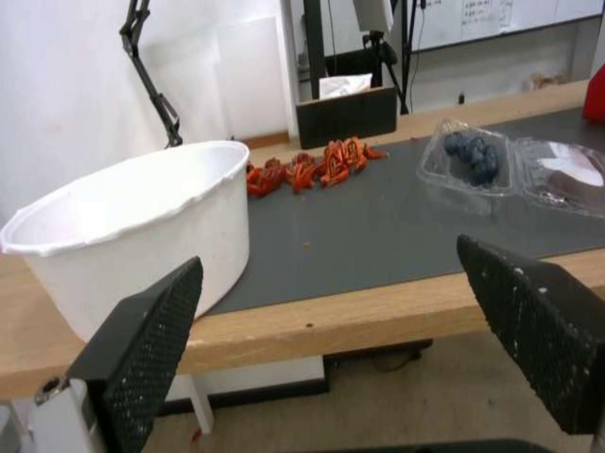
Q1. When you look at this picture and think about how far things are from the camera, which would you say is nearer, point <532, 31> or point <191, 350>?
A1. point <191, 350>

Q2. Note to self: check how much farther point <138, 230> is from the camera than point <132, 400>. I need it in centimeters. Number only.
A2. 14.4

Q3. From where this photo was taken, how far away is point <570, 127>? I need it in centimeters. Number only.
A3. 51.3

Q4. Give me the direct distance from point <464, 370> to point <132, 400>. I need it in centimeters. Number only.
A4. 134.7

Q5. How far do you reckon point <495, 231> is from point <138, 230>? I need it in centimeters. Number only.
A5. 32.5

Q6. What is the distance between the camera and point <464, 370>? I need it in centimeters. Number only.
A6. 117.8

